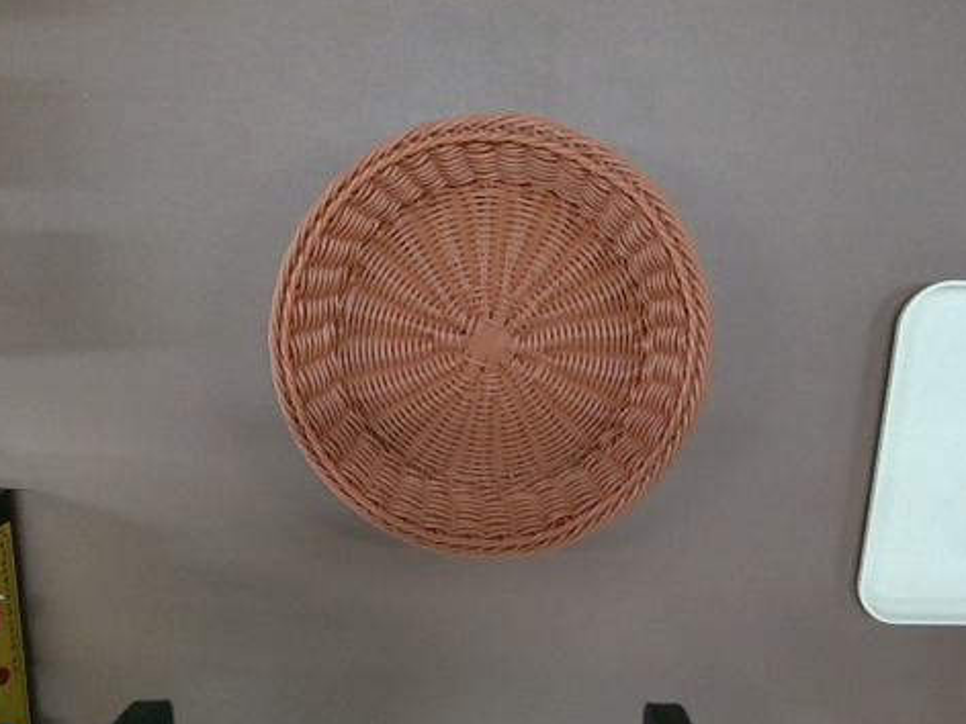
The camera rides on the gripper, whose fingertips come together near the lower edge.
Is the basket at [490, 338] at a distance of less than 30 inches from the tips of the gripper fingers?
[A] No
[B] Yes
[B]
